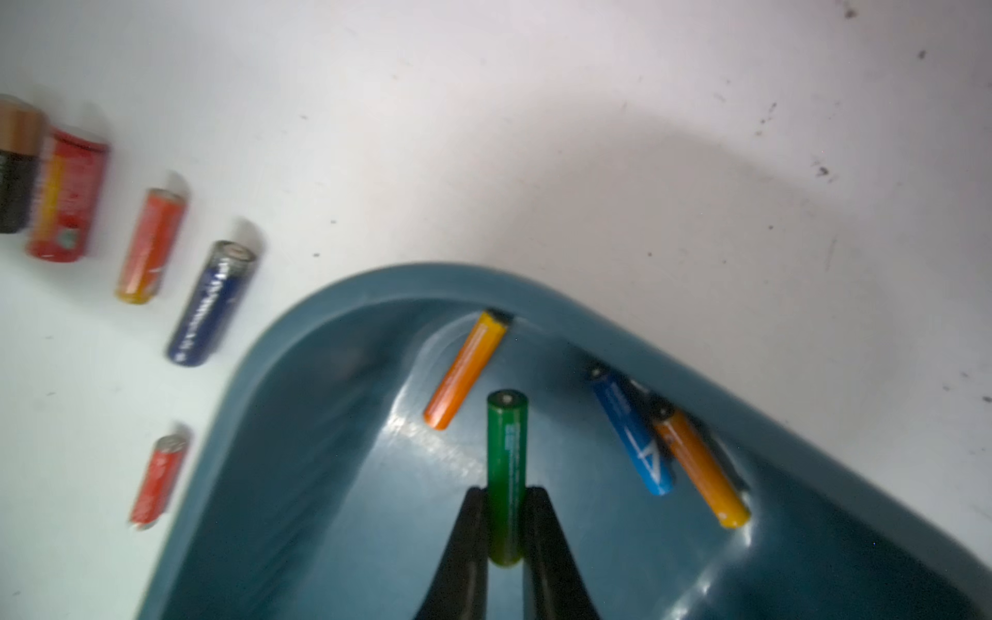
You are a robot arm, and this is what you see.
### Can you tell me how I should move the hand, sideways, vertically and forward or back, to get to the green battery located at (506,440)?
right: 2 millimetres, then up: 24 millimetres, then back: 1 millimetre

